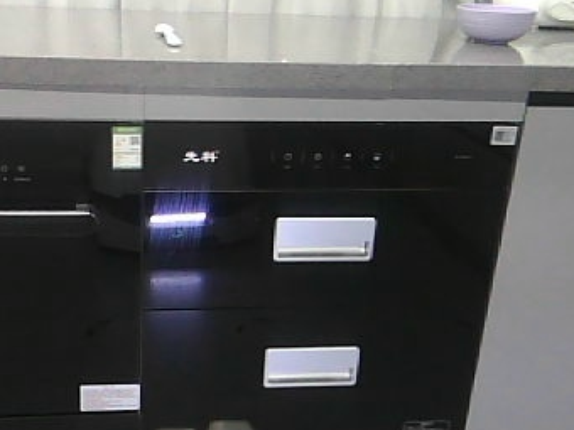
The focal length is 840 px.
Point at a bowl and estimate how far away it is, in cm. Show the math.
Pixel: (497, 24)
Edge pixels: (460, 23), (532, 23)
Span in pixels = 532 - 460 = 72 px
Physical span: about 11.5 cm
Depth = focal length * physical span / span in pixels = 840 * 11.5 / 72 = 134.2 cm
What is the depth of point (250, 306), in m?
1.366
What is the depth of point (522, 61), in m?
1.283
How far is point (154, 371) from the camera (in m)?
1.393
